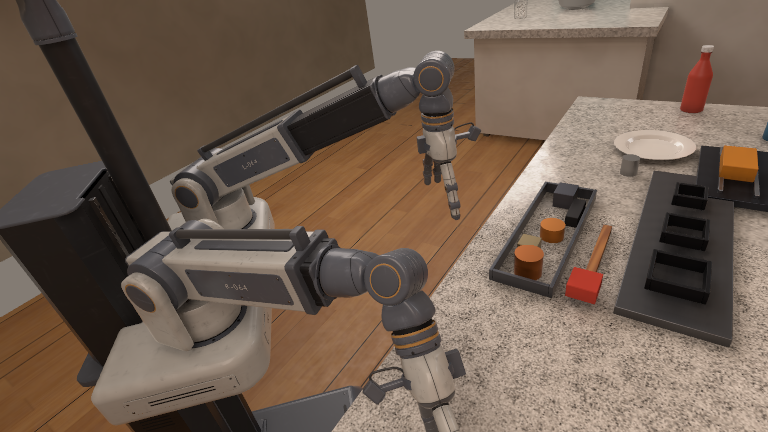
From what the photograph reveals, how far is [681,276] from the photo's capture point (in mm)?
851

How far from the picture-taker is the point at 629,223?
104.4cm

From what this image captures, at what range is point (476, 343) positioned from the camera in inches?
31.80

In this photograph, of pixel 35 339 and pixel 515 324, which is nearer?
pixel 515 324

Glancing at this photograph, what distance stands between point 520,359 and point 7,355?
2.807 meters

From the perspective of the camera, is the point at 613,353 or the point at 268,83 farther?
the point at 268,83

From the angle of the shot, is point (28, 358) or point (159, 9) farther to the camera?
point (159, 9)

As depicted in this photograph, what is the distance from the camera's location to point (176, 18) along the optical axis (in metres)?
3.828

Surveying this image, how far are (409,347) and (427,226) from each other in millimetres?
2286

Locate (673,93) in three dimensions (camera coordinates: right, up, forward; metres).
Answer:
(2.243, 0.949, 3.295)

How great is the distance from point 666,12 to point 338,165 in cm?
267.0

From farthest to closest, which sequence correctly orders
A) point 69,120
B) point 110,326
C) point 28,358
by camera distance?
point 69,120, point 28,358, point 110,326

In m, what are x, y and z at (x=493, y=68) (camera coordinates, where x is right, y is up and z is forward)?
(0.878, 1.182, 3.409)

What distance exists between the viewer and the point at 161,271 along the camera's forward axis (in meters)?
0.665

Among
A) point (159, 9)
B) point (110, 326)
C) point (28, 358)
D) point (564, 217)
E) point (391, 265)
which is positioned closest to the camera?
point (391, 265)

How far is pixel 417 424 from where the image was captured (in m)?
0.690

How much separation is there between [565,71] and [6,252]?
14.265 feet

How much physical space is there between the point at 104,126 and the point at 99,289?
0.304 meters

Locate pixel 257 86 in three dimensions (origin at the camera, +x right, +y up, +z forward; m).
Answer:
(-1.400, 1.433, 4.705)

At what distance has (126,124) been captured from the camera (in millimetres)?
3665

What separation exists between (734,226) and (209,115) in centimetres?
432.2

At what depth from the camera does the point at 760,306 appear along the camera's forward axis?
790 mm

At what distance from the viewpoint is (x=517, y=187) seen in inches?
49.31
